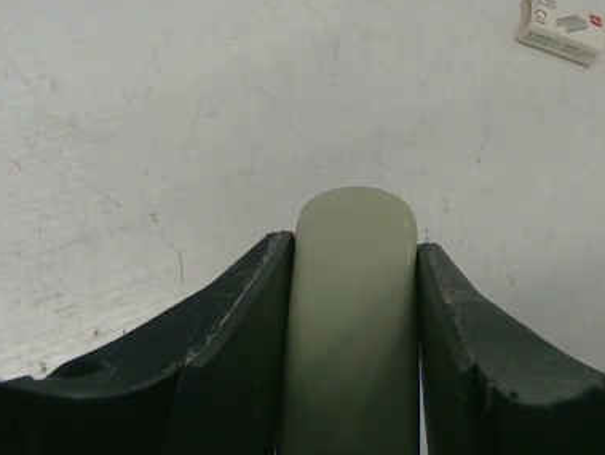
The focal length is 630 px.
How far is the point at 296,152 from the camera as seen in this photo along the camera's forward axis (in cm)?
32.4

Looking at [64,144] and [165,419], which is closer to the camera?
[165,419]

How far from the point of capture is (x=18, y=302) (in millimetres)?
283

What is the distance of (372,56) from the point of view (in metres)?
0.346

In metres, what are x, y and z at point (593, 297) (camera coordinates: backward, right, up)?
(-0.334, 0.160, -0.039)

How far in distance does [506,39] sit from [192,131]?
7.82 inches

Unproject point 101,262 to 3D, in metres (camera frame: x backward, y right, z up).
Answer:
(-0.293, -0.089, -0.015)

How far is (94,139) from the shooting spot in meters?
0.306

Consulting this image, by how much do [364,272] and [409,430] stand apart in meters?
0.032

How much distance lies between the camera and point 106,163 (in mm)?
304

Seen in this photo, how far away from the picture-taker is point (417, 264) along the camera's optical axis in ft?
0.435

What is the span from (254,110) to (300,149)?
0.031 m

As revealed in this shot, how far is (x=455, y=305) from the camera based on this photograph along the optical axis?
9.9 centimetres

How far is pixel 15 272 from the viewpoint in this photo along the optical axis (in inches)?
11.25

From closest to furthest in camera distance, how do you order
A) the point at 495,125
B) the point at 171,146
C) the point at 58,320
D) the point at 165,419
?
1. the point at 165,419
2. the point at 58,320
3. the point at 171,146
4. the point at 495,125

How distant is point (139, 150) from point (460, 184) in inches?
6.56

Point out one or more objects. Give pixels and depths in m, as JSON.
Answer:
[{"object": "stapler", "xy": [353, 336], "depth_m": 0.129}]

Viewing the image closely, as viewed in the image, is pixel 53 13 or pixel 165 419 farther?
pixel 53 13
